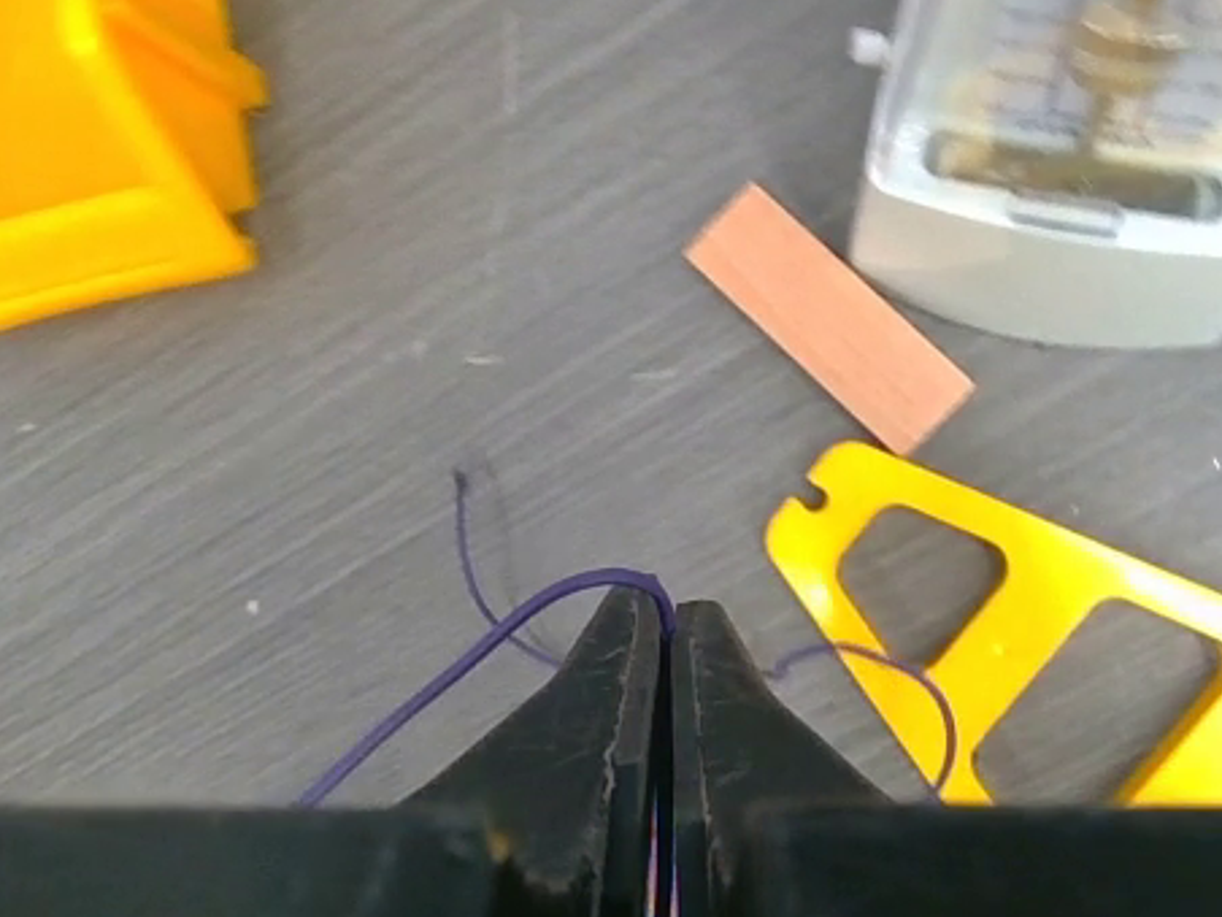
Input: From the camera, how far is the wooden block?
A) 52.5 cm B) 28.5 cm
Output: B)
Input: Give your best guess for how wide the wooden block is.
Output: 2.4 cm
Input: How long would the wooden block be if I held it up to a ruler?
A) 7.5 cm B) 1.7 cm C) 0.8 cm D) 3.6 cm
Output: A)
